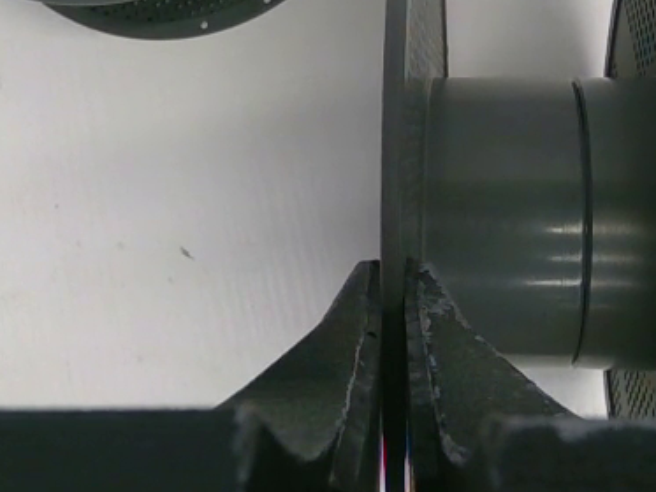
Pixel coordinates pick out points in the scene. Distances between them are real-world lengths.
how far between the point at column 136, row 253 and the point at column 269, row 102
Roughly is fine.
=> 89 millimeters
Depth reading at the point at column 437, row 422? Roughly is fine.
=> 74 millimeters
Please compute the straight-line distance between the point at column 437, row 422 and the point at column 298, row 218. Roughly is fine.
=> 257 millimeters
Is it more than 200 millimeters from the camera to the point at column 220, row 92?
=> yep
Compute the depth of the point at column 159, row 174 in camera coordinates. Roughly is fine.
=> 341 millimeters
